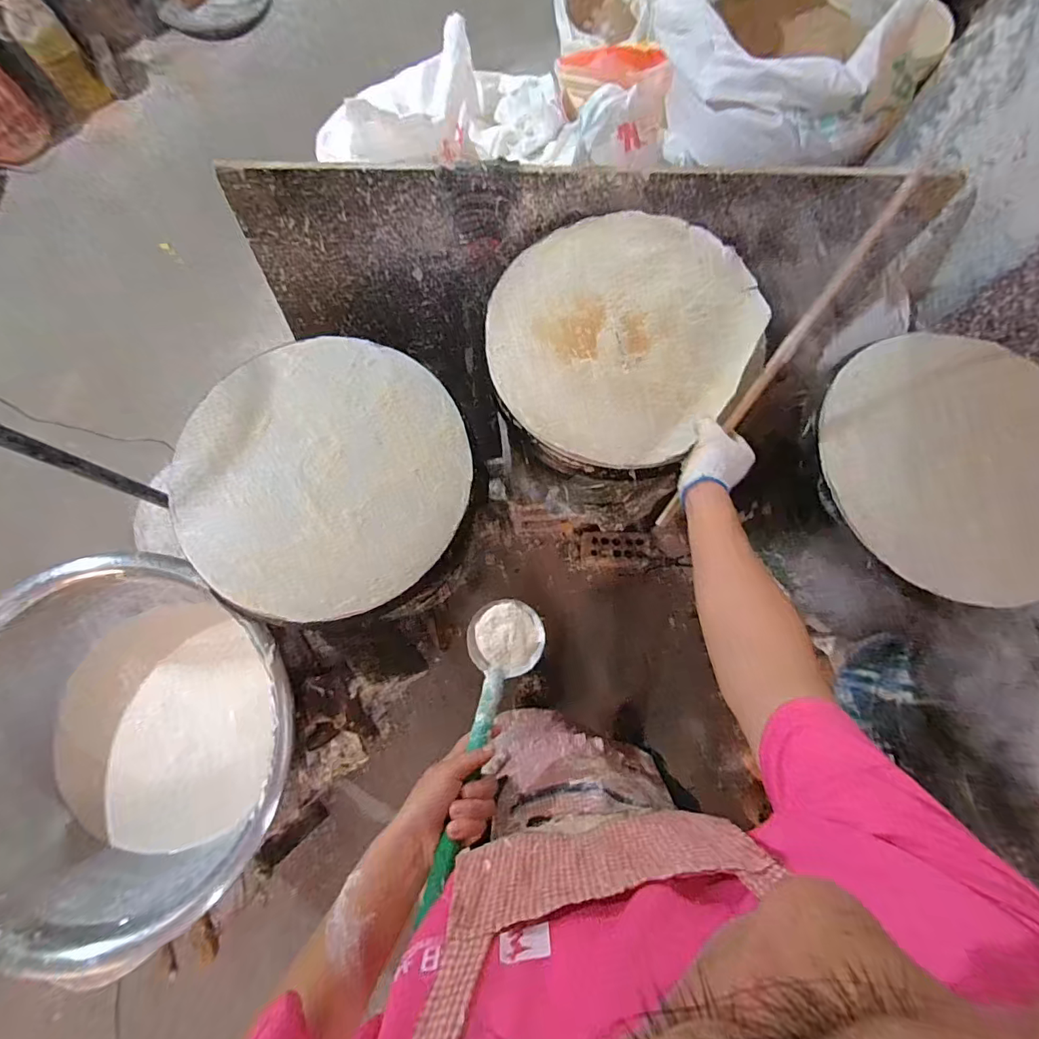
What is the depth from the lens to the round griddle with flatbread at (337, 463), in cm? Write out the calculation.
Edges: (166, 478), (472, 478)
Physical size across the view ≈ 38.1 cm
Size in the image = 472 - 166 = 306 px
Focal length ≈ 480 px
Depth = focal length * physical size / size in the image = 480 * 38.1 / 306 = 59.8 cm
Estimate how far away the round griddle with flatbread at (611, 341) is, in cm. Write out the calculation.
Edges: (485, 318), (771, 318)
Physical size across the view ≈ 39.5 cm
Size in the image = 771 - 485 = 286 px
Depth = focal length * physical size / size in the image = 480 * 39.5 / 286 = 66.3 cm
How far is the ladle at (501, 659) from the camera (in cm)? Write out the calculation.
Edges: (541, 618), (415, 925)
Physical size across the view ≈ 33.4 cm
Size in the image = sqrt((541 - 415)^2 + (925 - 618)^2) = 332 px
Depth = focal length * physical size / size in the image = 480 * 33.4 / 332 = 48.3 cm
